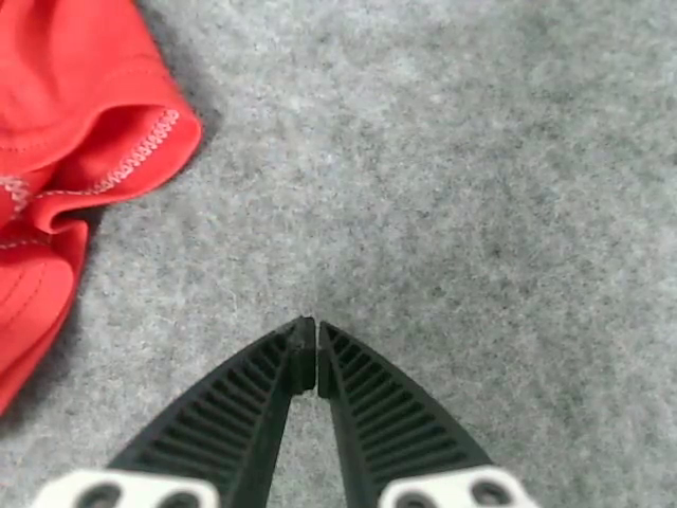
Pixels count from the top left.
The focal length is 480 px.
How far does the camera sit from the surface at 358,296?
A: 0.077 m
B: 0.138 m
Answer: B
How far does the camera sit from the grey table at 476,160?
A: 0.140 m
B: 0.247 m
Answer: A
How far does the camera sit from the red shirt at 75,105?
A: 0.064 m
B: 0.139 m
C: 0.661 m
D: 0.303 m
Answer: B
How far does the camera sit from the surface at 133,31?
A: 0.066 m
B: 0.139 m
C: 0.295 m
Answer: B
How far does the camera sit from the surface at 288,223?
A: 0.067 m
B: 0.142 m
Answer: B
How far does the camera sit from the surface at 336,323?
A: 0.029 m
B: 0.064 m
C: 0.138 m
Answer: C
